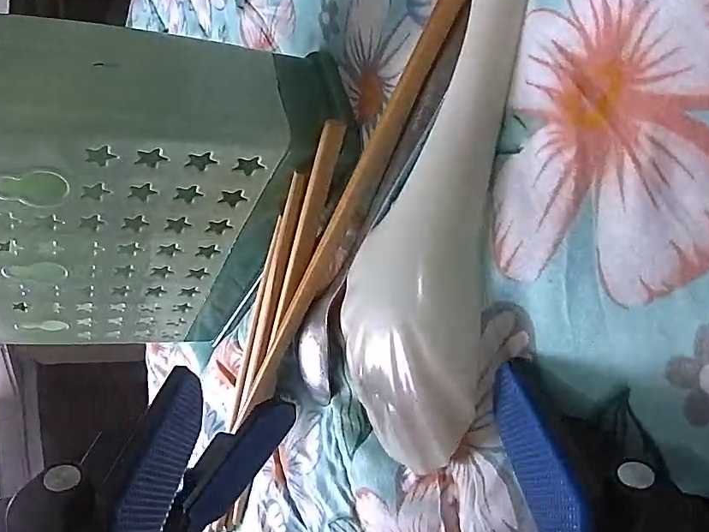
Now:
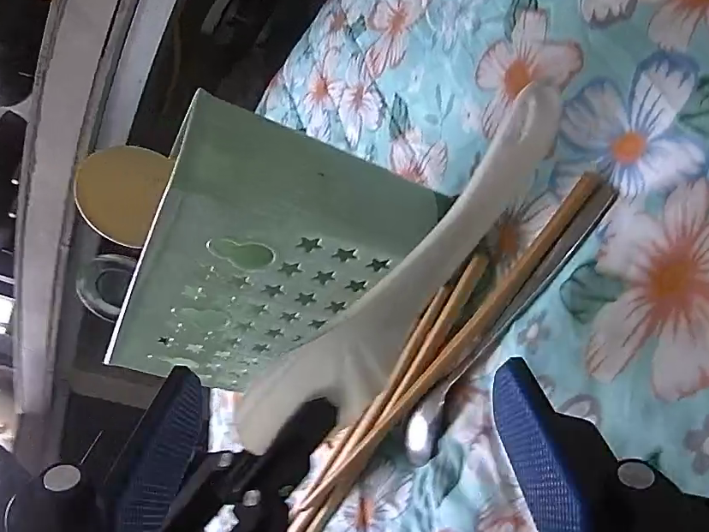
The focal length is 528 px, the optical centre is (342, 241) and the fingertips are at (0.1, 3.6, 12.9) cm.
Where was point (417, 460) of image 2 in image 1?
[320, 397]
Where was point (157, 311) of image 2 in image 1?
out of view
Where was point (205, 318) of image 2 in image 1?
[40, 272]
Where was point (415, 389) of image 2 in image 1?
[296, 305]
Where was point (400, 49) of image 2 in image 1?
out of view
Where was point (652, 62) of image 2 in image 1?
out of view
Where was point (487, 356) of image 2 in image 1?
[368, 256]
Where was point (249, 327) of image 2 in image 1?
[93, 272]
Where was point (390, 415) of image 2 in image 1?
[278, 342]
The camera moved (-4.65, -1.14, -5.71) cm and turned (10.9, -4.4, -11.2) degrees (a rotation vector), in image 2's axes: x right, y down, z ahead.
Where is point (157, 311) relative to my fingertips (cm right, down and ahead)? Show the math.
Same point in image 1: out of view, so can't triangulate
Estimated depth ~ 25.5 cm
Right of the camera ~ -9.4 cm
Down from the camera ~ 3.5 cm
From the fingertips = (right, down, depth) - fingertips = (-9.4, 3.5, 25.5) - (0.1, 3.6, 12.9) = (-9.5, -0.1, 12.6) cm
Between the fingers? no
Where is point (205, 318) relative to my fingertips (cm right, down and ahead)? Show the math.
Same point in image 1: (40, 272)
Lens distortion: too large to triangulate
Estimated depth ~ 26.1 cm
Right of the camera ~ -7.0 cm
Down from the camera ~ 3.9 cm
From the fingertips = (right, down, depth) - fingertips = (-7.0, 3.9, 26.1) - (0.1, 3.6, 12.9) = (-7.1, 0.3, 13.2) cm
Between the fingers? no
